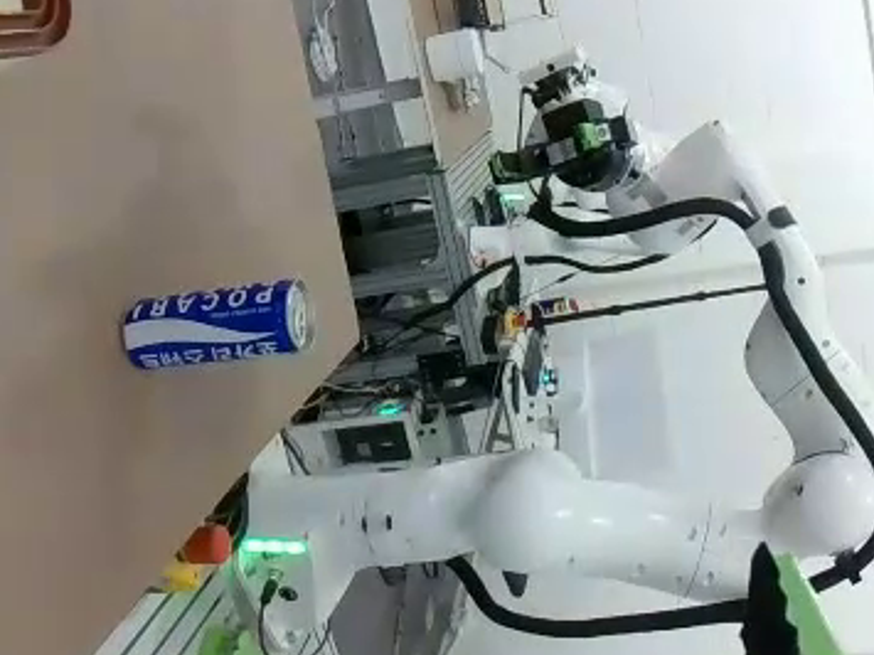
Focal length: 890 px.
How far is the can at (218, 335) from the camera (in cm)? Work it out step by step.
Physical size: about 4.8 cm
Edge pixels: (212, 291), (222, 360)
Apparent size = sqrt((222 - 212)^2 + (360 - 291)^2) = 70 px
Depth = focal length * physical size / apparent size = 890 * 4.8 / 70 = 61.0 cm
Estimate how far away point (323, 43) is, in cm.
386.9
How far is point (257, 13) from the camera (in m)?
0.899
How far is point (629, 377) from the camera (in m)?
2.924
